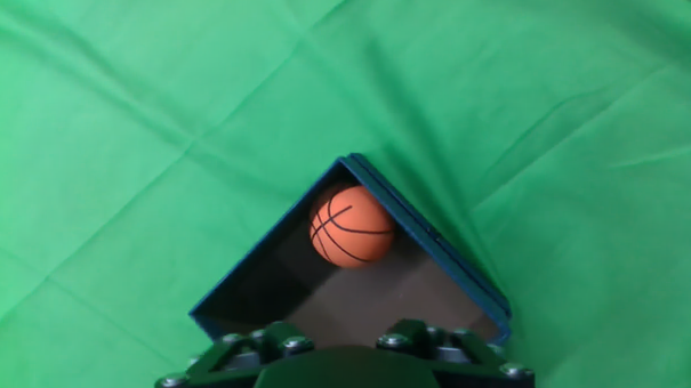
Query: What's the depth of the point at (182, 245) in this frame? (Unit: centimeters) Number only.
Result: 42.6
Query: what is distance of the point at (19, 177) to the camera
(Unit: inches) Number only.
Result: 17.6
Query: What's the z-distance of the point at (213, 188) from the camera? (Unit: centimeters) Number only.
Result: 41.7
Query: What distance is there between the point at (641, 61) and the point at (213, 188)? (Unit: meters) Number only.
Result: 0.327
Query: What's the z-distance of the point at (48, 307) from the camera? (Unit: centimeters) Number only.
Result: 45.4
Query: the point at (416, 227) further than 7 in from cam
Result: Yes
